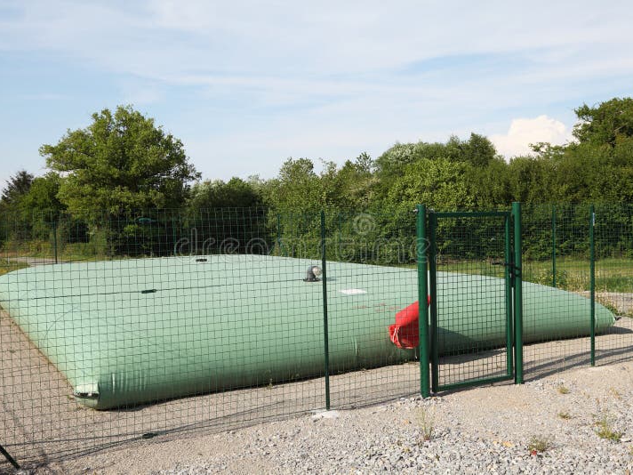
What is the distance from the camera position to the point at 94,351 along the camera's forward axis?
20.5 ft

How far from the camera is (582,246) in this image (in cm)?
1257

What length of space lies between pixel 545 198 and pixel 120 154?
2176 centimetres

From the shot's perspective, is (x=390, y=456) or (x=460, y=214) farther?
(x=460, y=214)

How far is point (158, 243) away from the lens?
713 cm

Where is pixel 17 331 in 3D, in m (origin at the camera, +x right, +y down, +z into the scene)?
(-5.74, 1.80, 11.06)

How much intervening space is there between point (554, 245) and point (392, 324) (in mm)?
4964

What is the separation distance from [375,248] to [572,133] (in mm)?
31529

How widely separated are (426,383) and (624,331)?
546 centimetres

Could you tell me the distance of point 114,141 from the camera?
3182 cm

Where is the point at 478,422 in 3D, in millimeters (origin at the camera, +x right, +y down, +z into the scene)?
(1535, 1755, 5514)

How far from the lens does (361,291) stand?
28.9 ft

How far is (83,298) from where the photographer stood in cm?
864

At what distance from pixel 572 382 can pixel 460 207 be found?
1771 cm

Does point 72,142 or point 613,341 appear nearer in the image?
point 613,341

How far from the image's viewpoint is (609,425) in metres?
5.34

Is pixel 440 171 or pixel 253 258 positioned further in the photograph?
pixel 440 171

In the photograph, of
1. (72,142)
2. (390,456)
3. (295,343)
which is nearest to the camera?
(390,456)

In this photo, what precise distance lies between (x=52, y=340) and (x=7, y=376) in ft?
3.62

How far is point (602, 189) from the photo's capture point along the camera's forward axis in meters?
23.8

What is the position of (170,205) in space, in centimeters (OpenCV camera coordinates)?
(-841, -187, 3326)

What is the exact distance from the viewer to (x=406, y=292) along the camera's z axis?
29.3ft

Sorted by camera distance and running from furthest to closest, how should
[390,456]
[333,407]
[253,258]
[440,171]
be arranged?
[440,171] > [253,258] > [333,407] > [390,456]
